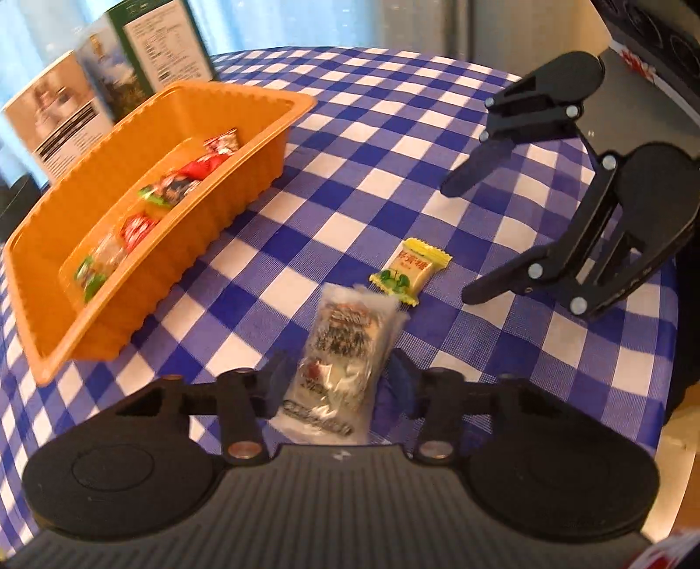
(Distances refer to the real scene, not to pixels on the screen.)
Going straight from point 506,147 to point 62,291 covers 38.4 centimeters.
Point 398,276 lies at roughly 18.6 centimeters from the camera.
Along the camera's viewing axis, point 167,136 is 29.8 centimeters out.
